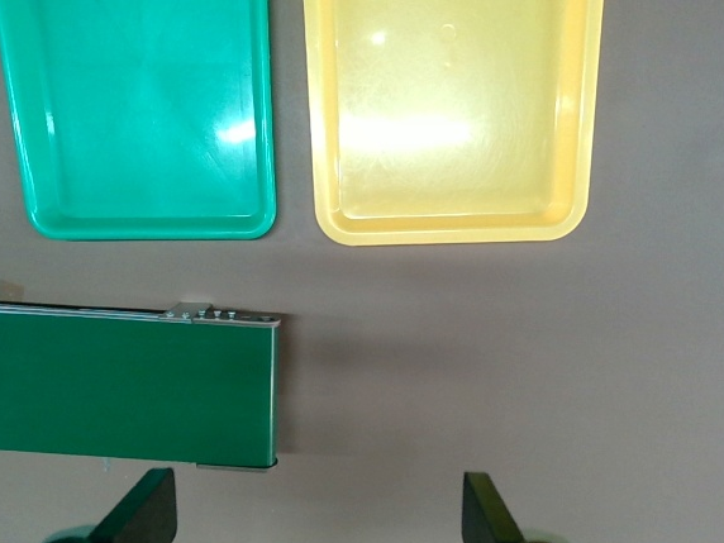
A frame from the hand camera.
pointing at the yellow tray at (x=455, y=113): required horizontal and vertical move
(Unit: m) No need to be exact.
0.11 to the right / 0.21 up
How much farther forward along the gripper's pointing direction is the dark-green conveyor belt at (x=101, y=380) than the fingertips? (Unit: m) No need to be exact. Number only.
0.32
Is the dark-green conveyor belt at (x=101, y=380) right of the gripper or left of it?
left
Along the gripper's pointing direction, how far is the fingertip plane from the yellow tray at (x=455, y=113)? (Unit: m) No need to be exact. Number only.
0.34
